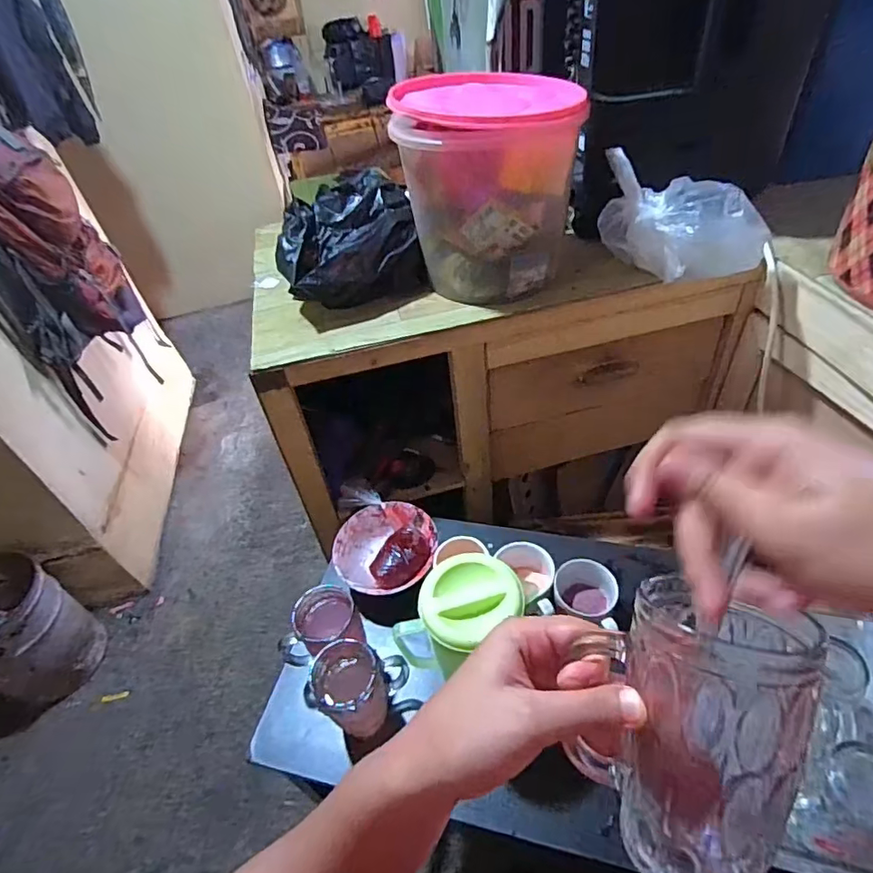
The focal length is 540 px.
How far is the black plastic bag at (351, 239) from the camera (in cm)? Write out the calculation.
Opposite edges: (275, 261), (415, 226)
Real size ≈ 22.3 cm
Apparent size = √((415 − 275)² + (261 − 226)²) = 144 px
Distance from the camera = focal length × real size ÷ apparent size = 540 × 22.3 ÷ 144 = 83.6 cm
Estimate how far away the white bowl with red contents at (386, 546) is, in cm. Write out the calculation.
Opposite edges: (331, 547), (436, 547)
Real size ≈ 15.7 cm
Apparent size = 436 − 331 = 105 px
Distance from the camera = focal length × real size ÷ apparent size = 540 × 15.7 ÷ 105 = 80.7 cm
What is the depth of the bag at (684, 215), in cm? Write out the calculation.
Opposite edges: (604, 206), (764, 257)
Real size ≈ 23.1 cm
Apparent size = √((764 − 604)² + (257 − 206)²) = 168 px
Distance from the camera = focal length × real size ÷ apparent size = 540 × 23.1 ÷ 168 = 74.2 cm
